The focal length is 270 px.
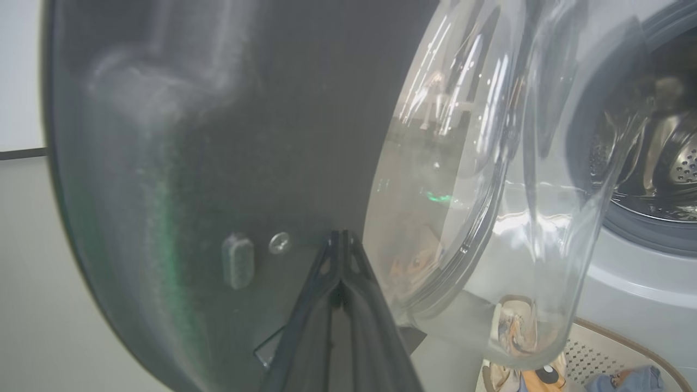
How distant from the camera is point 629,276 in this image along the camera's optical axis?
0.39 metres

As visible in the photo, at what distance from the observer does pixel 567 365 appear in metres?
0.46

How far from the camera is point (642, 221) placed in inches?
14.40

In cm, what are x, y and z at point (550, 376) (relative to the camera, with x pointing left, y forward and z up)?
(-32.6, 41.2, -29.9)

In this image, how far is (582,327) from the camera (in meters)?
0.45

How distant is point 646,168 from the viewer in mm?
351

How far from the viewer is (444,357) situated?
0.50m

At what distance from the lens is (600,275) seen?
0.41 m

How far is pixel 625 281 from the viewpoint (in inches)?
15.54

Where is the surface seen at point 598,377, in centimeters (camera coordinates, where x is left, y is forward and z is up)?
(-44.4, 44.4, -33.0)

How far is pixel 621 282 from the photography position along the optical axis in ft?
1.31
